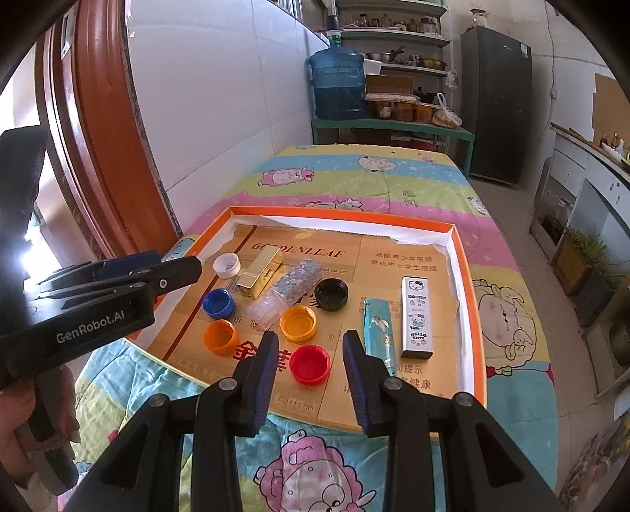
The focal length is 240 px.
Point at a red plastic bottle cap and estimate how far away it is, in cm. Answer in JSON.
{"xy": [309, 363], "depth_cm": 17.7}
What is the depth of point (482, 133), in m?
1.390
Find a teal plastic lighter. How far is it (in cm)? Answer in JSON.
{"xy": [377, 319], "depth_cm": 19.0}
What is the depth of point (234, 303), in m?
0.233
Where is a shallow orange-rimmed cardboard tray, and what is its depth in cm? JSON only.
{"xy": [366, 249], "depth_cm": 27.5}
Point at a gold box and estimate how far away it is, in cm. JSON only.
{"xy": [252, 281], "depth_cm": 22.6}
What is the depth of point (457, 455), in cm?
4.5
